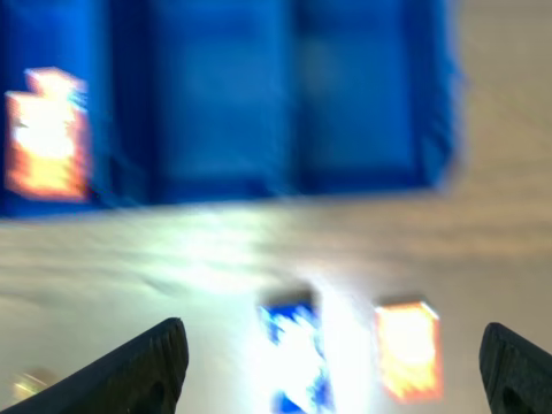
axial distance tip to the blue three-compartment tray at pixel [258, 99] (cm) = 21.1
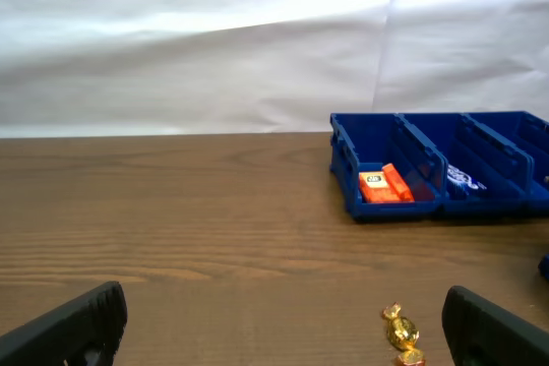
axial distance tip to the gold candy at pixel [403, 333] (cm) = 11.3
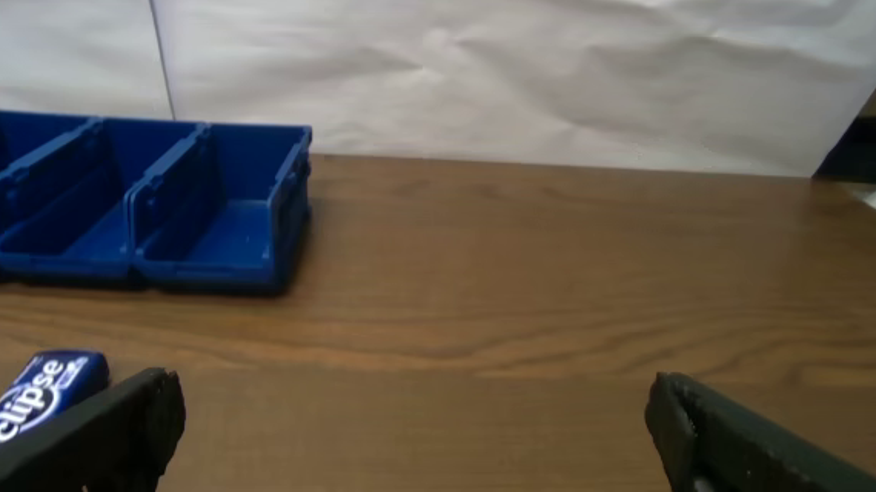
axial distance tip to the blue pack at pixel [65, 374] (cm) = 12.4
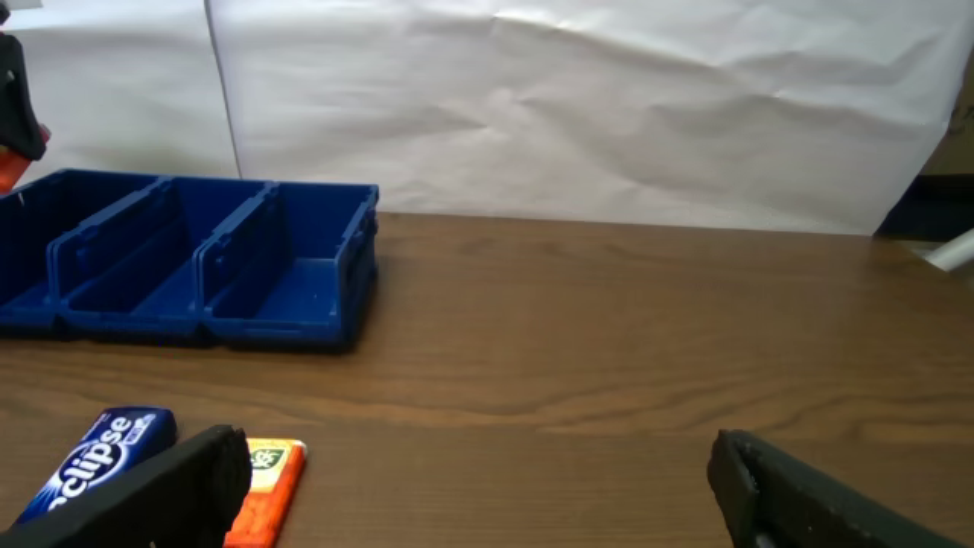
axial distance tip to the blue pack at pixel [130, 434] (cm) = 12.1
